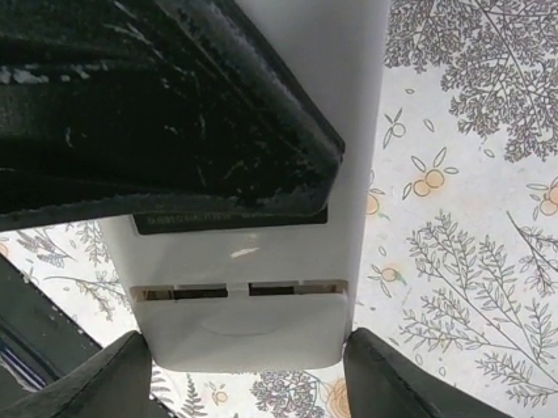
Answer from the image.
Input: distance from fingertips to the black label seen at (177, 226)? I need it in millimetres. Roughly is fine. Leave out the unit.
Output: 49
